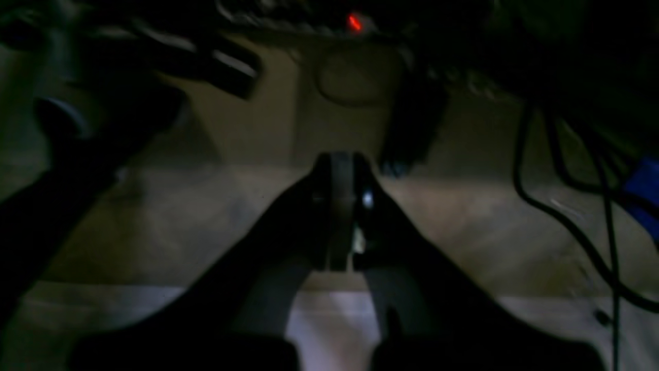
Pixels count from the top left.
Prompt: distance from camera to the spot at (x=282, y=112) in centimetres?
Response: 74.1 centimeters.

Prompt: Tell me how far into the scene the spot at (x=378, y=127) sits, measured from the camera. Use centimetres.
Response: 76.9 centimeters.

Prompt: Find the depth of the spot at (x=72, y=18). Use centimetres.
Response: 56.8 centimeters.

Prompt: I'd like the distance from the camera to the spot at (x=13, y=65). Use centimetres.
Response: 63.7 centimeters.

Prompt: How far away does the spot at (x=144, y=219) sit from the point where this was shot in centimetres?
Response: 92.0 centimeters.

